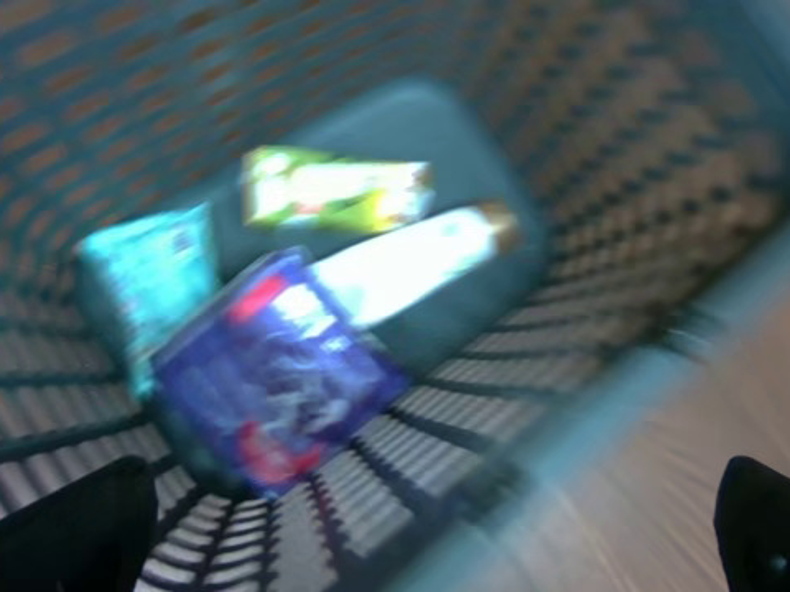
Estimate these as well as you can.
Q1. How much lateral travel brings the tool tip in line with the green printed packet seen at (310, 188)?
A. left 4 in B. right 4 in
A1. A. left 4 in

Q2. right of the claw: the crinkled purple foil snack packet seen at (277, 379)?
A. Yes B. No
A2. B. No

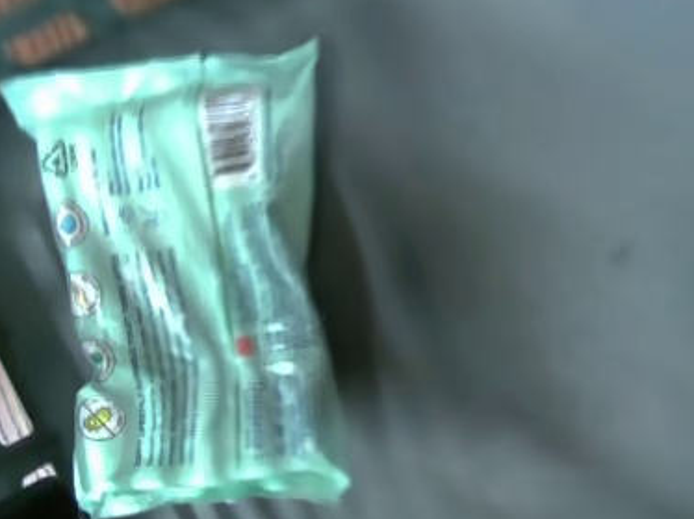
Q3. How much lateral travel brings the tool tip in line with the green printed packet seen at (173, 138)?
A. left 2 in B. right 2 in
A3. A. left 2 in

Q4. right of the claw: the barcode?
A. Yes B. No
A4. B. No

